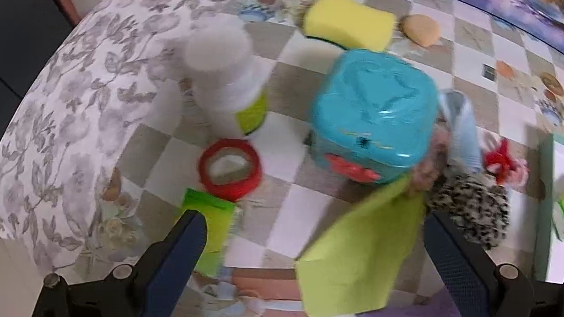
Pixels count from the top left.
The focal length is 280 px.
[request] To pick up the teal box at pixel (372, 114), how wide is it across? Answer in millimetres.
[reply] 81 millimetres
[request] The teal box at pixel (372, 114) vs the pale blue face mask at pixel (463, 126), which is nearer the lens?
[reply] The teal box
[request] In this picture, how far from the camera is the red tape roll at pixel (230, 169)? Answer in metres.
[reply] 0.247 metres
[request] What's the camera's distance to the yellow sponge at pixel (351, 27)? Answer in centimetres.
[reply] 29.2 centimetres
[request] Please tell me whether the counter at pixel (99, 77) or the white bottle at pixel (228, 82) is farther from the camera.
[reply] The counter
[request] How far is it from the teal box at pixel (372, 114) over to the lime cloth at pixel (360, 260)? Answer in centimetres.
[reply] 12.1 centimetres
